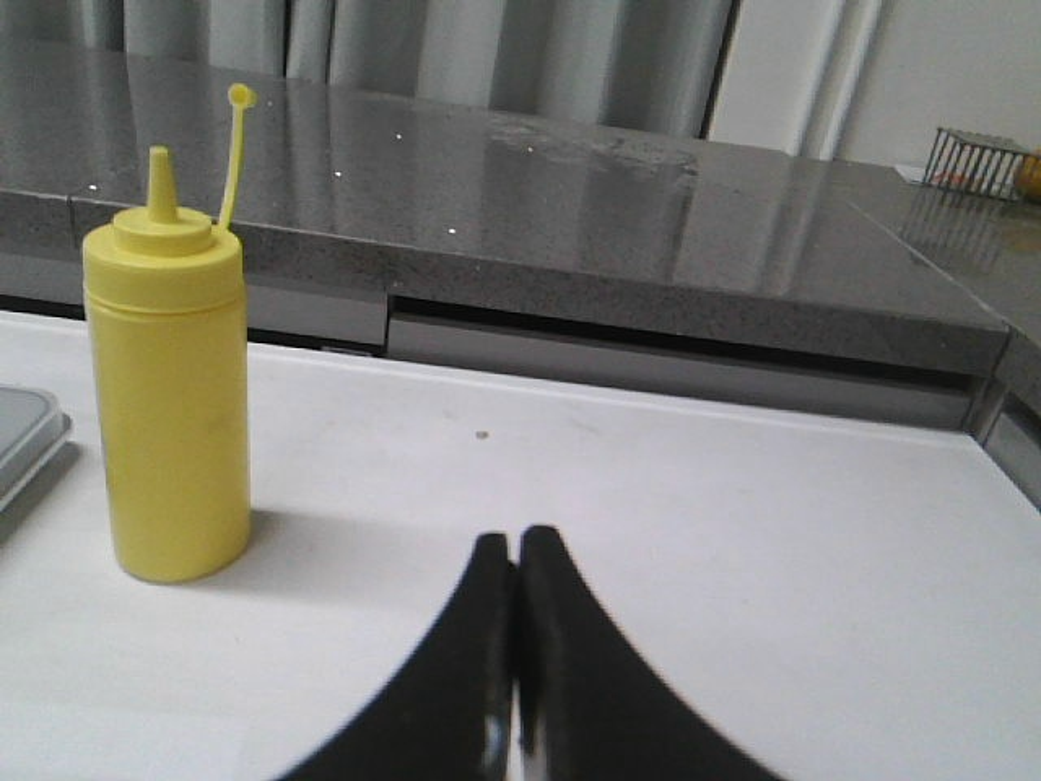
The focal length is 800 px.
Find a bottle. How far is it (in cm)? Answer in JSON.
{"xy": [165, 285], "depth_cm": 30.9}
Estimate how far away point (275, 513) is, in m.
0.438
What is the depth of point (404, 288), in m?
0.579
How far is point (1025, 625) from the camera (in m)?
0.439
